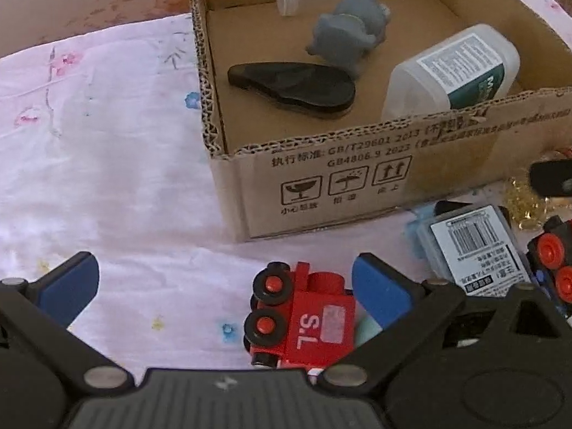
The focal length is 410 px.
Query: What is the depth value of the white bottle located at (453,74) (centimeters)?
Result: 18.9 cm
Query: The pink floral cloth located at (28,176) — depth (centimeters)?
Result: 27.1 cm
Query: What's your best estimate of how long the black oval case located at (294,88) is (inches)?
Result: 3.4 in
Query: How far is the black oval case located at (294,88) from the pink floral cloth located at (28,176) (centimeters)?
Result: 19.6 cm
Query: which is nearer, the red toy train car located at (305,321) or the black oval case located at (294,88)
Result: The red toy train car
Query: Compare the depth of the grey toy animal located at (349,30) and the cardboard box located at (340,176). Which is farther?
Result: The grey toy animal
